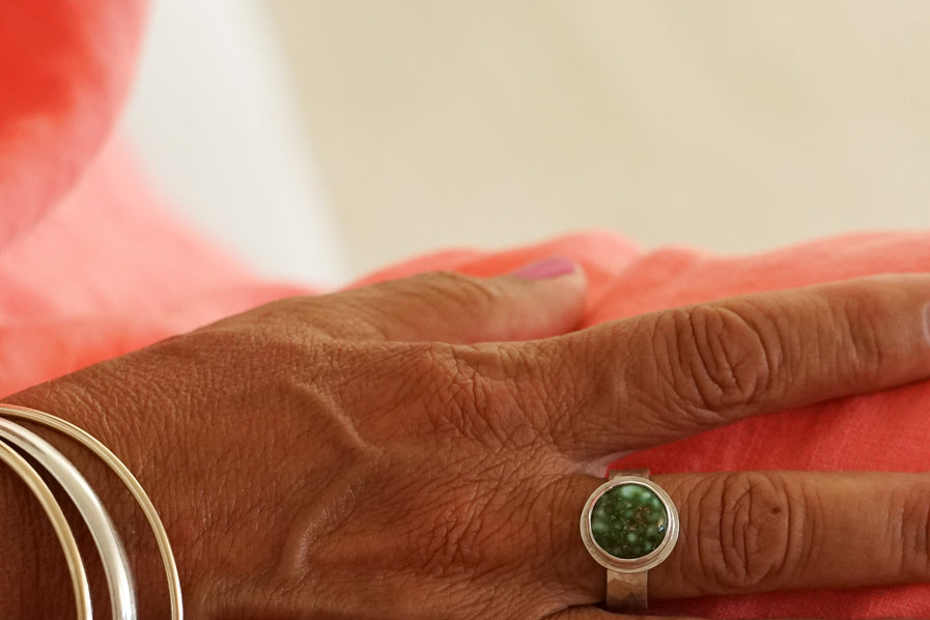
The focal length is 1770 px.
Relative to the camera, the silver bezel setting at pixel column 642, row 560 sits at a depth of 291 mm.
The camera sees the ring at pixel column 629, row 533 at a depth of 291 mm.
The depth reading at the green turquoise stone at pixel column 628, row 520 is 290 mm.
